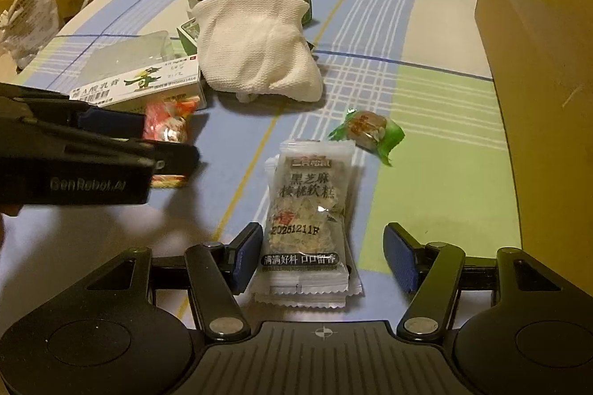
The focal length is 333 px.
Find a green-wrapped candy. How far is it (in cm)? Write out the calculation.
Position in the image: (366, 130)
Endpoints: (343, 122), (396, 145)
Apparent span = √((396 − 343)² + (145 − 122)²) = 58 px
True span ≈ 3.6 cm
Depth = focal length × true span / apparent span = 333 × 3.6 / 58 = 20.7 cm
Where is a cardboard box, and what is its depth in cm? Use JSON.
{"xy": [590, 92], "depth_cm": 9.8}
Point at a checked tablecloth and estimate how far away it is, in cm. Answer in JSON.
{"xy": [435, 30], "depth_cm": 29.0}
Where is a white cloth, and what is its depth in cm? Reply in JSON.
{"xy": [258, 44], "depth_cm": 20.5}
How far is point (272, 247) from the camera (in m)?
0.138
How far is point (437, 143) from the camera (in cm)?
20.5
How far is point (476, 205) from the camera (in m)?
0.174
